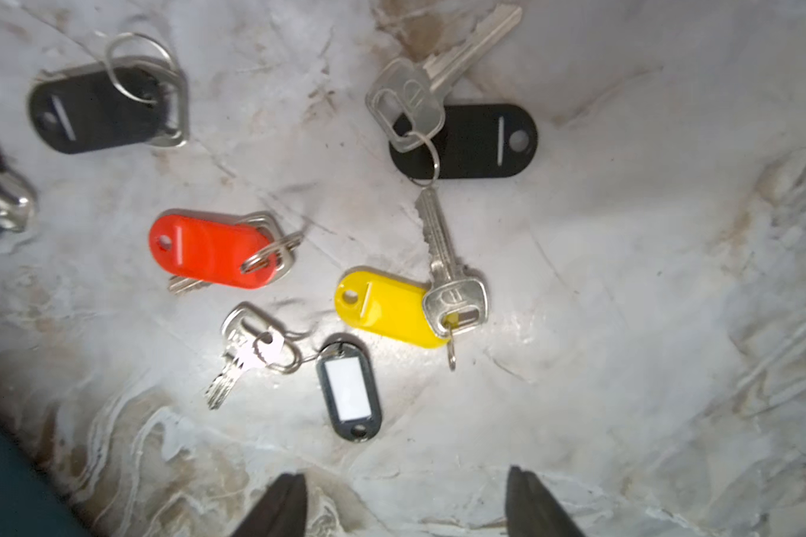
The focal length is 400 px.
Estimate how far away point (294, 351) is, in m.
0.165
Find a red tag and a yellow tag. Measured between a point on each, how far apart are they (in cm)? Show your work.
Red tag: pixel (201, 249), depth ~ 14.8 cm
Yellow tag: pixel (375, 301), depth ~ 15.3 cm
Offset across the image ~ 6.7 cm
Depth offset = 15.3 - 14.8 = 0.5 cm
Distance = sqrt(offset across the image**2 + depth offset**2) = sqrt(6.7**2 + 0.5**2) = 6.7 cm
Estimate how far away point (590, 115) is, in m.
0.129
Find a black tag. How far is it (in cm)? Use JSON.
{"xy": [82, 116], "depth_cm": 13.4}
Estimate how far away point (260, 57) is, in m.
0.128
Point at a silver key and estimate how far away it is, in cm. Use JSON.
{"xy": [410, 86], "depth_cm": 12.8}
